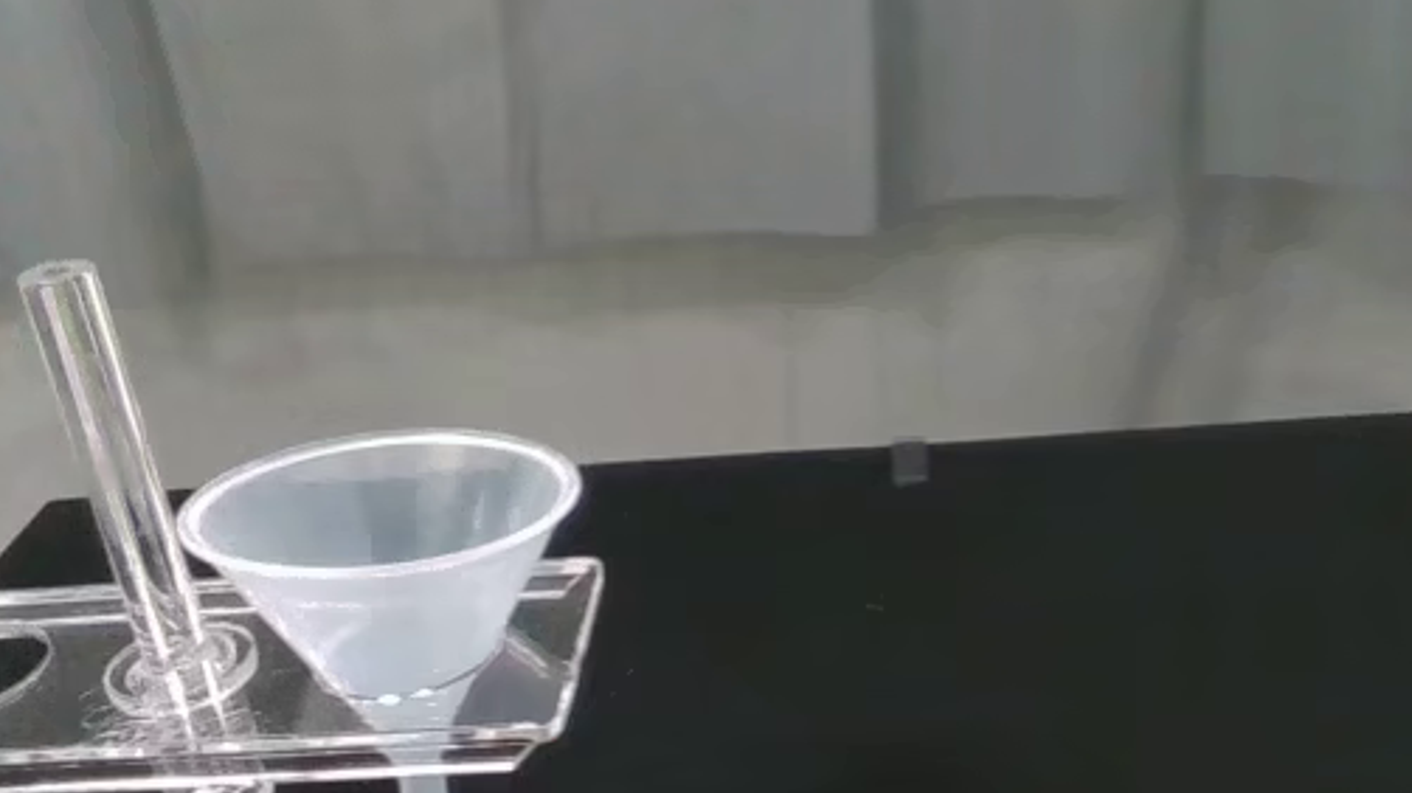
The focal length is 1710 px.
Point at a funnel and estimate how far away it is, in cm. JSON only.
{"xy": [341, 580], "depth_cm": 36.4}
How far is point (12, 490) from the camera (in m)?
1.290
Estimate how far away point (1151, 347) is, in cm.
126.2
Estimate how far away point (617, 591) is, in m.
0.788
